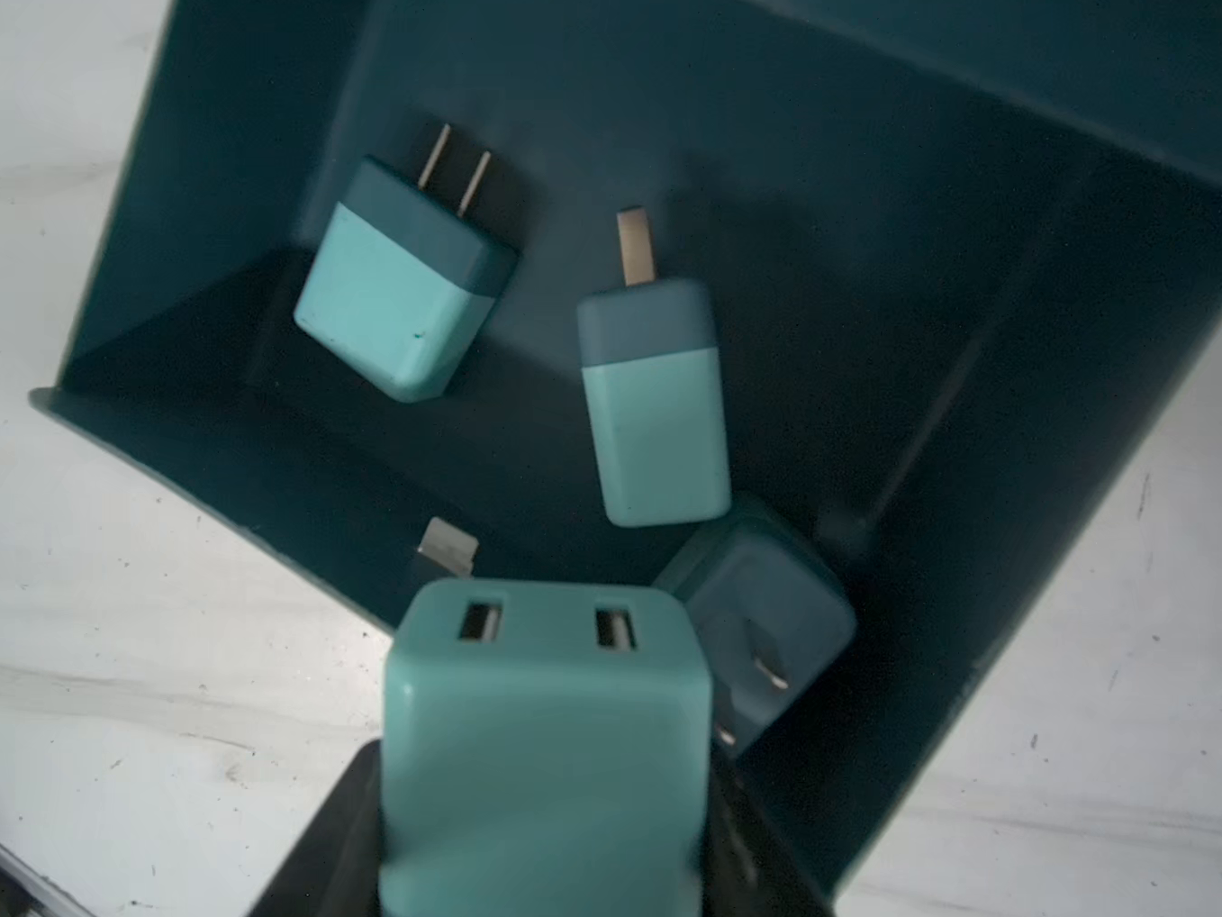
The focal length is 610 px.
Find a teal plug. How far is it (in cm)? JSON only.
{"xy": [547, 685], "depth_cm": 7.3}
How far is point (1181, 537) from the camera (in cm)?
19.7
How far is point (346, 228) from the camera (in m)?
0.173
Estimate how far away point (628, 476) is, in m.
0.153
